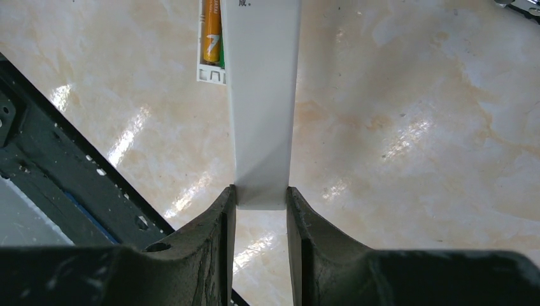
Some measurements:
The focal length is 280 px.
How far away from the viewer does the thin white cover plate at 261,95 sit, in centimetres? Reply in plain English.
Measured from the camera, the thin white cover plate at 261,95 is 11.5 centimetres away.
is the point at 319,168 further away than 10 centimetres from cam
yes
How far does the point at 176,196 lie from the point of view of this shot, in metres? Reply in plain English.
Looking through the camera, the point at 176,196 is about 0.257 metres away.
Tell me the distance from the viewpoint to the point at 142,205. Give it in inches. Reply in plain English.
The distance from the camera to the point at 142,205 is 10.8 inches.
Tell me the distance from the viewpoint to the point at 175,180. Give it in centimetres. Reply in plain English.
The camera sees the point at 175,180 at a depth of 25.1 centimetres.
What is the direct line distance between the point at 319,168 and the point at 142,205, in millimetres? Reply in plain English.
Taking depth into account, the point at 319,168 and the point at 142,205 are 183 millimetres apart.
